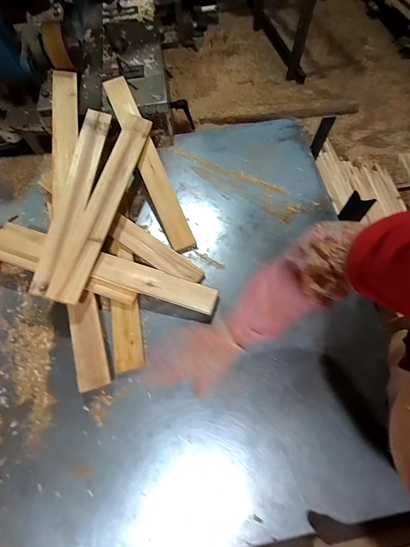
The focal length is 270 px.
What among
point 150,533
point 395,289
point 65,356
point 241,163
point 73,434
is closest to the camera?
point 395,289

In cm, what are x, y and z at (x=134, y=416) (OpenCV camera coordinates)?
(-13.6, 27.7, 52.9)

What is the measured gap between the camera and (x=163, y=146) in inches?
31.54

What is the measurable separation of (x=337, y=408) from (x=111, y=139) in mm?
871

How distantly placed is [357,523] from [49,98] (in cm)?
111.8

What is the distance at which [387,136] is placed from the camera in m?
1.574

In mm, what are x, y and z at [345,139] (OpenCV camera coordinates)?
(822, -786, 1600)

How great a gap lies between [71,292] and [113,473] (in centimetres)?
34.4

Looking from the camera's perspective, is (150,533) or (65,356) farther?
(65,356)

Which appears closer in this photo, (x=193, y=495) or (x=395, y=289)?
(x=395, y=289)

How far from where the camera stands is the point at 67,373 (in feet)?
1.833

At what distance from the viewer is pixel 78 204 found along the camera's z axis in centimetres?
61.8

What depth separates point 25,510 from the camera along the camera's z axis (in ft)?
1.517

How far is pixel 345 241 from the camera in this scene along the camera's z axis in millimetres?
319

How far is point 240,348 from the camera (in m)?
0.458

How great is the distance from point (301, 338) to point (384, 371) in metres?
0.163

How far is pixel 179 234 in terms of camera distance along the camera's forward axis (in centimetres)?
66.8

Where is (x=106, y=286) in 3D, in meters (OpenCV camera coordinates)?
(-0.214, 0.028, 0.591)

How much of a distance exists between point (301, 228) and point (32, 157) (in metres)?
0.774

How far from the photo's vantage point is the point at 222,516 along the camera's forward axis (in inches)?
18.28

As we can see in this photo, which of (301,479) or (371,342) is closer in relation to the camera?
(301,479)

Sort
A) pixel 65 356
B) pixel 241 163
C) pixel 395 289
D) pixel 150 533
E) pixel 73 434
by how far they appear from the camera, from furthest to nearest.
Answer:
pixel 241 163 → pixel 65 356 → pixel 73 434 → pixel 150 533 → pixel 395 289

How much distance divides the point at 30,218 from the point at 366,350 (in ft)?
2.789
